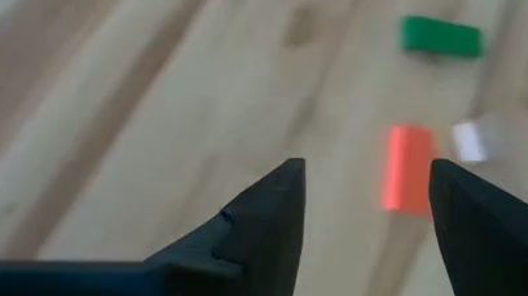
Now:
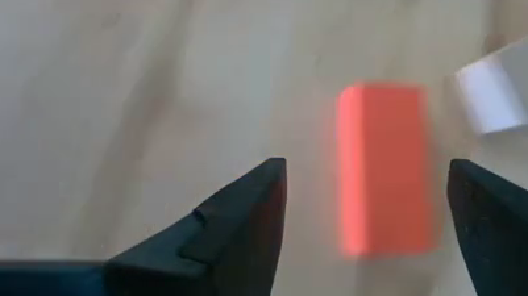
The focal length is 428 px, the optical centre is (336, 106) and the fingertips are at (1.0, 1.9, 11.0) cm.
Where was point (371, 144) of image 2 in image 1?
[406, 156]
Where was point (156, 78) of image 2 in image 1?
[305, 112]
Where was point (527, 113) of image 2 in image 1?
[487, 155]
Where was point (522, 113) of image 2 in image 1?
[484, 154]
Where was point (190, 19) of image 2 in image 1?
[325, 82]
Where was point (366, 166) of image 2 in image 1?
[401, 167]
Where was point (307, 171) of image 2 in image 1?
[369, 166]
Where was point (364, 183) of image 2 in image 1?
[399, 175]
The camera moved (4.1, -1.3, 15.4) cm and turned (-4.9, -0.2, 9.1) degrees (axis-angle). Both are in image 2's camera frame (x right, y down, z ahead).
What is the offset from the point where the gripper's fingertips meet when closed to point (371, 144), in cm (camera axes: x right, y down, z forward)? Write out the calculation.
In image 1: (406, 156)
Lens distortion: small
With the camera's turn undone = (406, 156) rotated by (4.9, 0.2, -9.1) degrees = (411, 108)
Shift in x = 411 - 371 = 40 px
Pixels from centre = 411 - 336 = 75 px
Depth = (focal length * move right - pixels from centre * move ahead) / shift = (428 * 4.1 - 75 * 15.4) / 40 = (1754.8 - 1155) / 40 = 599.8 / 40 = 15.0 cm
Right of the camera = (x - centre x) * depth / focal length = (371 - 336) * 15.0 / 428 = 1.2 cm
Down from the camera = (y - centre y) * depth / focal length = (144 - 106) * 15.0 / 428 = 1.3 cm
Offset = (right, down, depth) - fingertips = (1.2, 1.3, 15.0) - (1.0, 1.9, 11.0) = (0.2, -0.6, 4.0) cm
Is that point where the fingertips would close? no
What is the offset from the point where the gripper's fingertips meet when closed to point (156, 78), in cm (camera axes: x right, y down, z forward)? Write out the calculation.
In image 1: (305, 112)
Lens distortion: small
With the camera's turn undone = (305, 112) rotated by (4.9, 0.2, -9.1) degrees = (305, 80)
Shift in x = 305 - 156 = 149 px
Pixels from centre = 305 - 336 = -31 px
Depth = (focal length * move right - pixels from centre * move ahead) / shift = (428 * 4.1 - (-31) * 15.4) / 149 = (1754.8 - (-477.4)) / 149 = 2232.2 / 149 = 15.0 cm
Right of the camera = (x - centre x) * depth / focal length = (156 - 336) * 15.0 / 428 = -6.3 cm
Down from the camera = (y - centre y) * depth / focal length = (78 - 106) * 15.0 / 428 = -1.0 cm
Offset = (right, down, depth) - fingertips = (-6.3, -1.0, 15.0) - (1.0, 1.9, 11.0) = (-7.3, -2.9, 4.0) cm
Is that point where the fingertips would close? no
